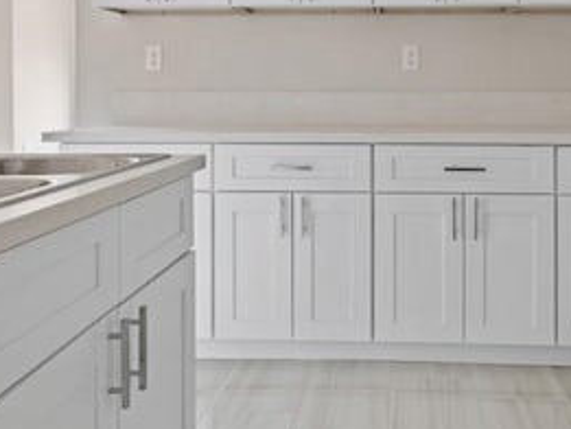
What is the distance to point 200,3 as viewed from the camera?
3245 mm

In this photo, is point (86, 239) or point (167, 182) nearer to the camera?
point (86, 239)

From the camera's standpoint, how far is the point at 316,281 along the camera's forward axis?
3098 millimetres

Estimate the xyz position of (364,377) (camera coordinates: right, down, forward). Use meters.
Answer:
(0.30, 0.58, 2.99)

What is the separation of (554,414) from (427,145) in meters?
1.02

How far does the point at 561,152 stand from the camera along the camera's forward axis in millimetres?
2846

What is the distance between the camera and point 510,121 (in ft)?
11.1

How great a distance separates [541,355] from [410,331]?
51 cm

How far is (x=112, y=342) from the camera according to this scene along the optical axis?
144 centimetres

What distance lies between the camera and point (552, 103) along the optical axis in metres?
3.36

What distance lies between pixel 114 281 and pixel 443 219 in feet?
5.78

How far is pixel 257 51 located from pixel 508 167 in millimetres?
1294

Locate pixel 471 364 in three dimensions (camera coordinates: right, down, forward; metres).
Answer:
(0.72, 0.56, 3.08)

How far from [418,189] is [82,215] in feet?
6.22

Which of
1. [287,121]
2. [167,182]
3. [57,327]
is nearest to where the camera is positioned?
[57,327]

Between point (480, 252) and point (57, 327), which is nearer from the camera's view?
point (57, 327)

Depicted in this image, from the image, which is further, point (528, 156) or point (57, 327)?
point (528, 156)

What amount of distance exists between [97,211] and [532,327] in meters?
2.08

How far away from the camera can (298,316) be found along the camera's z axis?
312cm

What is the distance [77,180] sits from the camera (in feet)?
4.61

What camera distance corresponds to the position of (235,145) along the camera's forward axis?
3.08 meters

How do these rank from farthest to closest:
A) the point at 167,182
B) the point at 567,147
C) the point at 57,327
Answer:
the point at 567,147 → the point at 167,182 → the point at 57,327

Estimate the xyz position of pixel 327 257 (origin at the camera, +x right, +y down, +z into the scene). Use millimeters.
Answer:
(165, 155, 3079)
